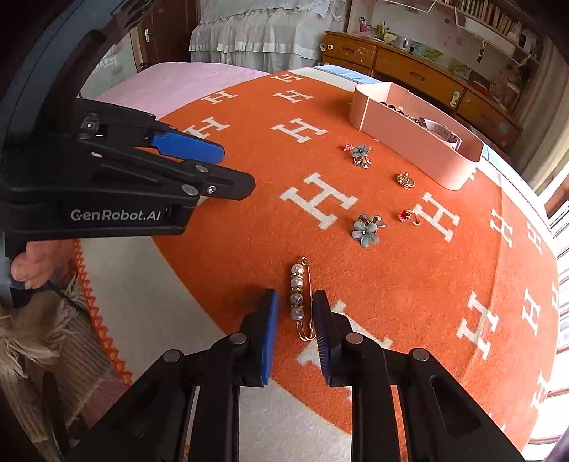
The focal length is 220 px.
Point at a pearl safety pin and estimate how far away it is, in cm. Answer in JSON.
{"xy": [297, 281], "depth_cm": 13.3}
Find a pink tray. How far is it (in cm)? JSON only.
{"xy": [447, 166], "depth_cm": 17.8}
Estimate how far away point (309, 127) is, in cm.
23.0
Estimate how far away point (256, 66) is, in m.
1.182
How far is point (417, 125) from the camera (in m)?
0.177
